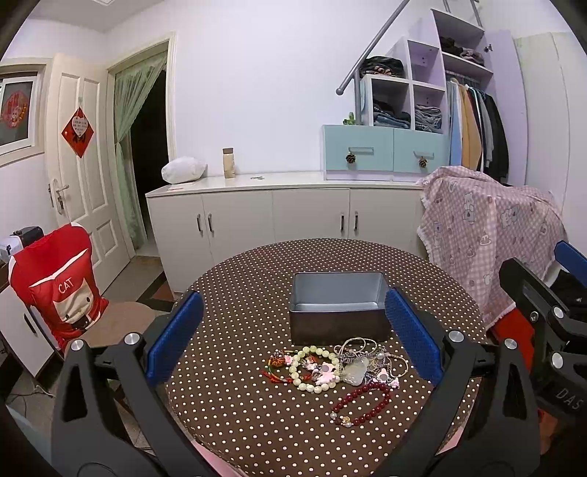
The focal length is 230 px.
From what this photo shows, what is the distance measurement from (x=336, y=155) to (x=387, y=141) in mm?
288

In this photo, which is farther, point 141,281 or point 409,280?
point 141,281

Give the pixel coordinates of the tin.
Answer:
(339, 306)

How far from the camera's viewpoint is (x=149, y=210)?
1.151 m

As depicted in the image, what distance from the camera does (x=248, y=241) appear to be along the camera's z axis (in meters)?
1.189

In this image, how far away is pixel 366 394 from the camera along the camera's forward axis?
0.677 ft

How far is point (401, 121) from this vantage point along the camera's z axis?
1.025 metres

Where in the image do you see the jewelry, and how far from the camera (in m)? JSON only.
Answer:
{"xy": [335, 368], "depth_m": 0.243}

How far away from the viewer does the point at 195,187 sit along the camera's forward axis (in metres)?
1.185

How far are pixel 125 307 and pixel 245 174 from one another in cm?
115.3

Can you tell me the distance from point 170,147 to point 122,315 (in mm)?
1297

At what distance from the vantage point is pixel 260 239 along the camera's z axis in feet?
3.869

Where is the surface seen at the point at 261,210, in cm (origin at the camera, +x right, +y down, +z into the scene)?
(-16.9, -8.5, 112.6)

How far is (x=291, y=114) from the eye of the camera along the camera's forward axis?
4.519 feet

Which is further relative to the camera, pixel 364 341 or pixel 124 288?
pixel 124 288

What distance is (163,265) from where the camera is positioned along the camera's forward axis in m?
1.289

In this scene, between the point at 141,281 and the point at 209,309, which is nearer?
the point at 209,309

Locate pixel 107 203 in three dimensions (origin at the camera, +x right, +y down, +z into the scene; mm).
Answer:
(-1739, -218, 1567)

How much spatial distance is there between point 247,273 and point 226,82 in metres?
1.442
